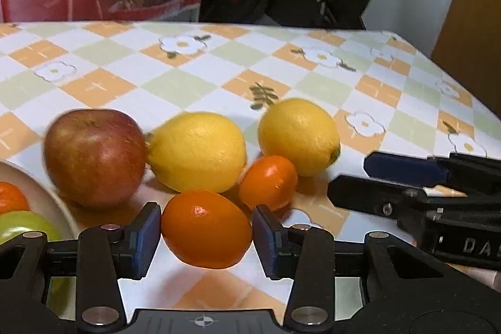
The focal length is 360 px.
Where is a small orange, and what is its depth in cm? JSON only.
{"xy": [207, 232], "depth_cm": 13.6}
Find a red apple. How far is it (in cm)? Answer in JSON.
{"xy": [94, 150], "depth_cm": 18.7}
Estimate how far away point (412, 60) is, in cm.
48.6
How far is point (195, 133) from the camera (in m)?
0.216
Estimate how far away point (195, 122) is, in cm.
22.0
